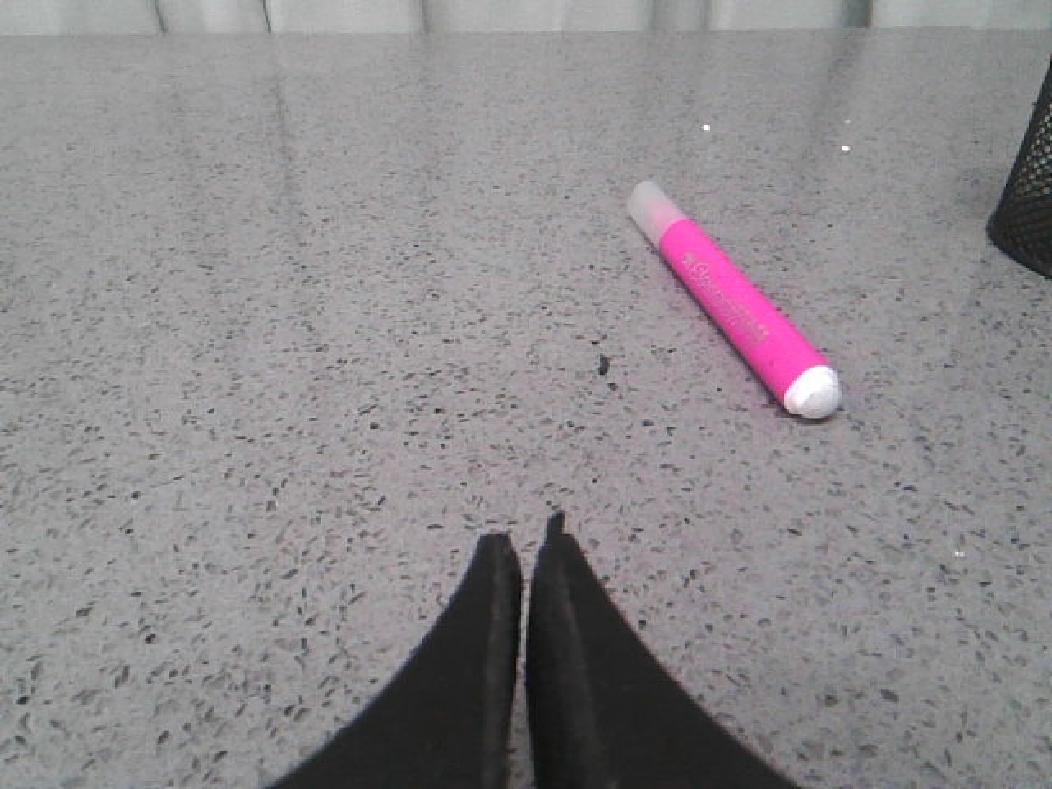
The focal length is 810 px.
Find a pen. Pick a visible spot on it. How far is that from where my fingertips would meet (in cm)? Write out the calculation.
Where the fingertips would meet: at (524, 592), depth ≈ 11.6 cm
Pen: at (791, 369), depth ≈ 21.7 cm
Forward = object depth - fingertip depth = 21.7 - 11.6 = 10.1 cm
Right of the fingertips ≈ 7.1 cm
Down from the fingertips ≈ -3.1 cm
Total distance = √(forward² + right² + down²) = √(10.1² + 7.1² + (-3.1)²) = 12.7 cm
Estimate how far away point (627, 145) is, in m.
0.398
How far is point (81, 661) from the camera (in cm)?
16.2
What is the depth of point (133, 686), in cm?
15.7
